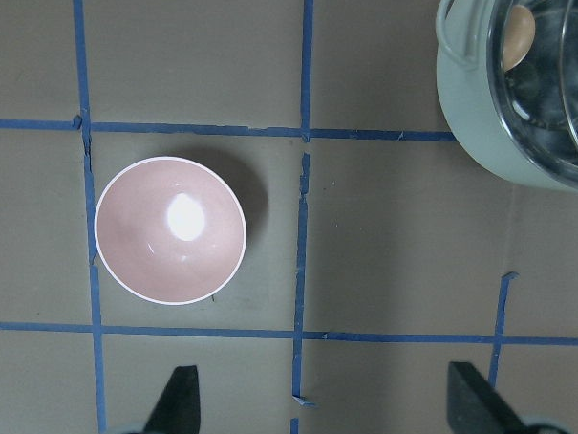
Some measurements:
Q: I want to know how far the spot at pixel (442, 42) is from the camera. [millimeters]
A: I'd estimate 351 mm.
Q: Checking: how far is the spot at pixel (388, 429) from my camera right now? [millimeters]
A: It's 548 mm away.
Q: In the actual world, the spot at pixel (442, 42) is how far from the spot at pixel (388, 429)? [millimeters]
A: 447 mm
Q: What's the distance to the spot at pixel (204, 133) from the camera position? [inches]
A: Roughly 18.9 in.
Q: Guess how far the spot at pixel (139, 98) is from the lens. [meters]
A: I'd say 0.474 m.
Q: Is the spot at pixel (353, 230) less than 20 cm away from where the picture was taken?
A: no
